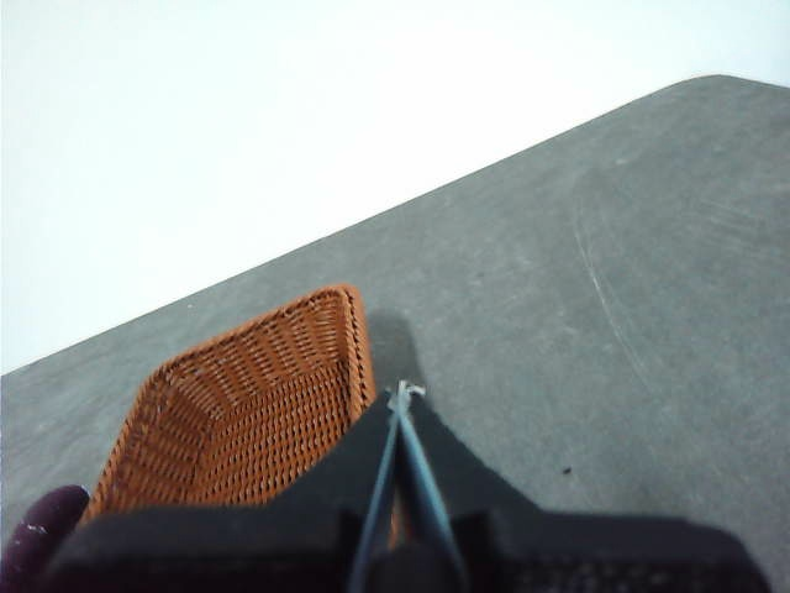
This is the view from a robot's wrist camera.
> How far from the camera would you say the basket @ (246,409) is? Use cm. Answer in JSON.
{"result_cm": 46}
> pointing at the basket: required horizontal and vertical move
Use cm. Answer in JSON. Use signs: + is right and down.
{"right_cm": -13, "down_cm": 18}
